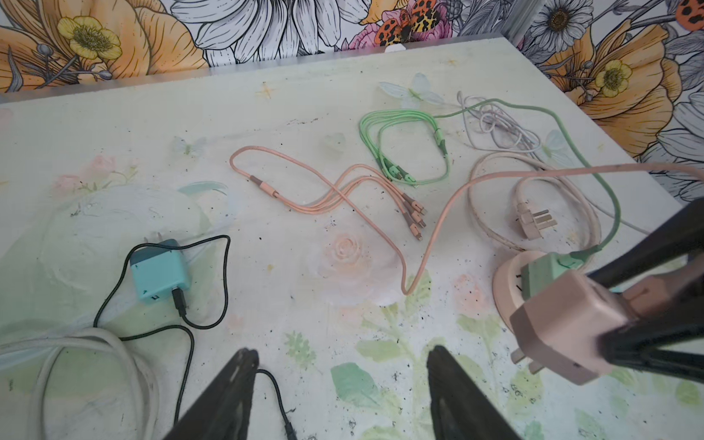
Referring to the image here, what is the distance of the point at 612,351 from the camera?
14.4cm

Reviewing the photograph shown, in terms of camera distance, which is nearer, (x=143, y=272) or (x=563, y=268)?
(x=143, y=272)

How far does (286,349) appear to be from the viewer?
281 millimetres

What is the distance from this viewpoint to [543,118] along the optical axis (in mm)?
540

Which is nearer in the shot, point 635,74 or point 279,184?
point 279,184

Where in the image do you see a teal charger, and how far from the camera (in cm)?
[160, 272], 26.4 cm

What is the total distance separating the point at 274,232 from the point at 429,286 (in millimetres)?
188

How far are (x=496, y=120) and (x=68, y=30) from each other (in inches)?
24.94

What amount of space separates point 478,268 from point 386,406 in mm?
185

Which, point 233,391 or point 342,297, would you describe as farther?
point 342,297

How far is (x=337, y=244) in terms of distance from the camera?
34.0 cm

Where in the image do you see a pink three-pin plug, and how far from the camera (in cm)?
(535, 222), 37.9 cm

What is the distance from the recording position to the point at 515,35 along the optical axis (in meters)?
0.70

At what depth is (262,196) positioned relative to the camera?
35.1cm

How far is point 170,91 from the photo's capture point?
1.304 feet

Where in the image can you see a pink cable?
(439, 220)

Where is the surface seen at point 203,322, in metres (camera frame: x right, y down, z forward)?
(-0.143, 0.092, 0.278)

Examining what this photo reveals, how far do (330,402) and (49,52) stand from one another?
532mm

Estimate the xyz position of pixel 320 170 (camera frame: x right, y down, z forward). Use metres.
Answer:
(-0.044, -0.063, 0.385)

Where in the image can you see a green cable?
(404, 150)

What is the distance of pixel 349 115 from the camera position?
445mm
